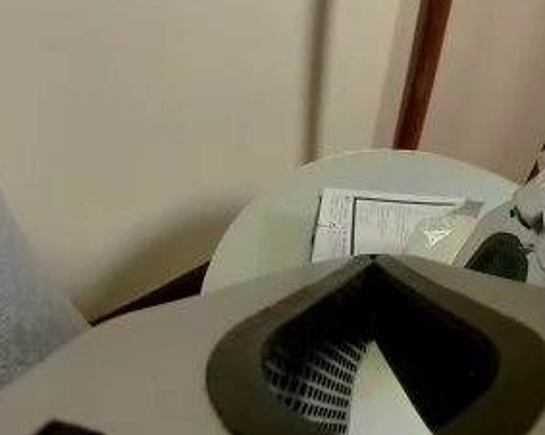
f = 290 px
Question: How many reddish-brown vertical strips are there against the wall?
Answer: Just one

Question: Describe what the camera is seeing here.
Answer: A pale round-edged surface stands near a cream wall, with a printed sheet and some clear plastic lying on it. The grey and black gripper fills the lower part of the view, and a white object with a dark patch is partly visible at the right edge. Some grey-blue fabric shows at the left edge.

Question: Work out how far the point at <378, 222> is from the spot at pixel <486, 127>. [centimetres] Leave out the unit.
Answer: 66.1

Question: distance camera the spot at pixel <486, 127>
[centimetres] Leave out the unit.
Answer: 67.4

